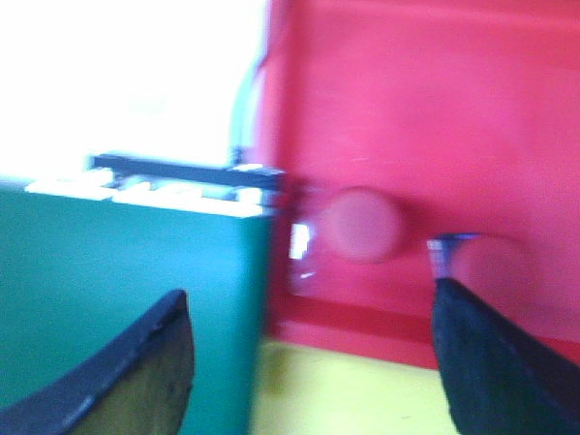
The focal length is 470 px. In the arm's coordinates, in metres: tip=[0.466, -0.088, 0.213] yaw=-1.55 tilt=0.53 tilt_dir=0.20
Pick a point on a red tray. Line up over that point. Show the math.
Red tray: pixel (463, 101)
Where the gripper would land: (344, 287)
Error right in the picture ~ 0.079 m
Error up in the picture ~ 0.112 m
Picture right, in the arm's axes = (cos(yaw), sin(yaw)) = (cos(-1.55), sin(-1.55)) = (0.021, -1.000)
Picture up, in the arm's axes = (-sin(yaw), cos(yaw)) = (1.000, 0.021)
Move = error right * picture right + error up * picture up = 0.079 * (0.021, -1.000) + 0.112 * (1.000, 0.021) = (0.114, -0.077) m
Target = tip + move = (0.466, -0.088) + (0.114, -0.077) = (0.580, -0.165) m
Length of the move = sqrt(0.114**2 + (-0.077)**2) = 0.138 m
Lined up before the move (within 0.02 m)? 0.138 >= 0.02, so no
